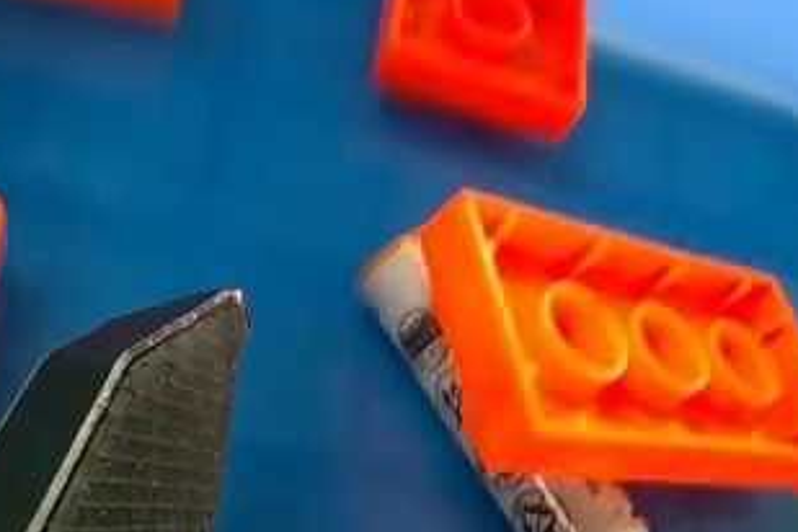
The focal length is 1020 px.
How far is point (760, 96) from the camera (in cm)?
22.9
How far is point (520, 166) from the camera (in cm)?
18.8
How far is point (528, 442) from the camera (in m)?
0.133
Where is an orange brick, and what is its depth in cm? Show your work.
Location: (621, 357)
Endpoints: (628, 479), (652, 243)
Span in the image = sqrt((652 - 628)^2 + (479 - 243)^2) = 237 px
True span: about 3.6 cm
Depth = focal length * true span / span in the image = 1020 * 3.6 / 237 = 15.5 cm
